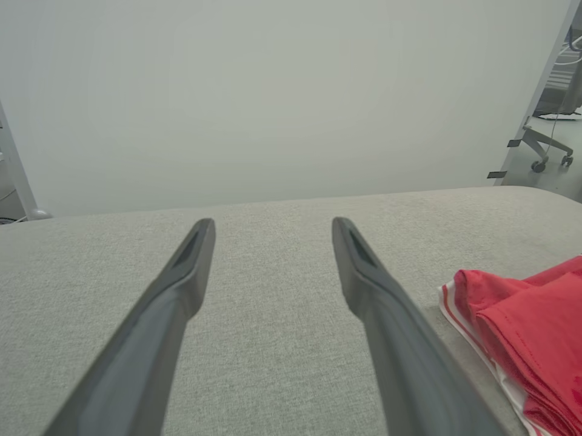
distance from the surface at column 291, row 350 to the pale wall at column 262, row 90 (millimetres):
498
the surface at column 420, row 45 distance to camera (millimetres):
615
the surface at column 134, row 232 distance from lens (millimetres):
351
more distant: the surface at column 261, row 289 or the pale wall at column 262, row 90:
pale wall at column 262, row 90
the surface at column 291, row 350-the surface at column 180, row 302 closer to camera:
surface at column 180, row 302
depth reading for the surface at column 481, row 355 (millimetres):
249
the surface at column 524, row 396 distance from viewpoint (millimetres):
225
